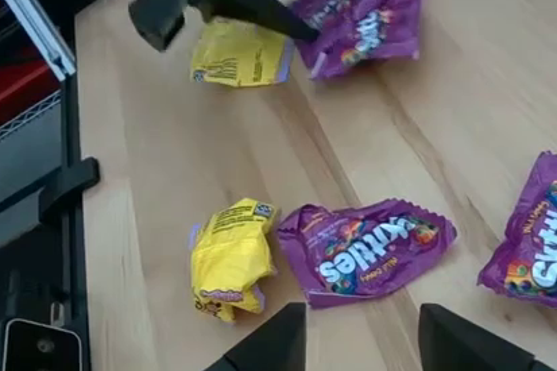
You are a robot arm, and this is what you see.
(1) Please report the distance between the lens and the small yellow packet near [231, 257]. In centimeters, please.
Solution: 21.4 cm
(2) How long is the small yellow packet near [231, 257] physically? In centimeters, please.
Solution: 6.3 cm
